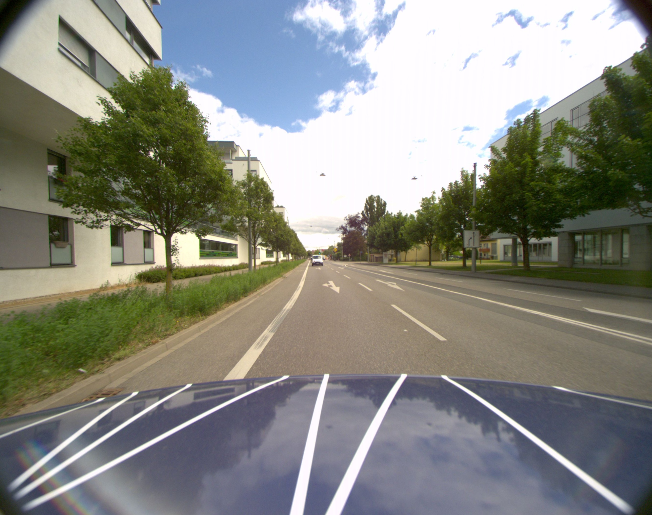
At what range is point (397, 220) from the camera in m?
43.2

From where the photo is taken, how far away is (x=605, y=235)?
20.6 m

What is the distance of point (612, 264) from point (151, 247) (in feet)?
132

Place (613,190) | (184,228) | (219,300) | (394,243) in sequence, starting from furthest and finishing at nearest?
(394,243) → (613,190) → (184,228) → (219,300)

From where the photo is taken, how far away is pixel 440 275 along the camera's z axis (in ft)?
69.7

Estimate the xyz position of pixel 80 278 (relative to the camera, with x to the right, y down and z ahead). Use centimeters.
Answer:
(-1200, 88, 1112)

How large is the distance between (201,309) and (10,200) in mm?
9644

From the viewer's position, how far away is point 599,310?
720 cm

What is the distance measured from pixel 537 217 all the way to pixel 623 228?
26.8 ft

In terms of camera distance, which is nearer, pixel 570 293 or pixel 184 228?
pixel 184 228

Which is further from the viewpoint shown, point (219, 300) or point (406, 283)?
point (406, 283)

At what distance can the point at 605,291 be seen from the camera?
10471 mm

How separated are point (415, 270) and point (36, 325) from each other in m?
28.2

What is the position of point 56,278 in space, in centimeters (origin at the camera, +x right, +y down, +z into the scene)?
(-1192, 81, 1010)

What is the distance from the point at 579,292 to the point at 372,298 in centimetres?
1007

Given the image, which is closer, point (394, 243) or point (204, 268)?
point (204, 268)

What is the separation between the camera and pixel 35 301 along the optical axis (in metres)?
9.16

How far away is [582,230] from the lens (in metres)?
19.7

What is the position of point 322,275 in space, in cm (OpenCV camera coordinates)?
(-42, 136, 2036)

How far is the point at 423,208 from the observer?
34306mm

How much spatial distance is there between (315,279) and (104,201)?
12334 mm

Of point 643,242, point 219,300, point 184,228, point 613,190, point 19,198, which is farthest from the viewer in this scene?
point 643,242

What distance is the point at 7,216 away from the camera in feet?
27.9
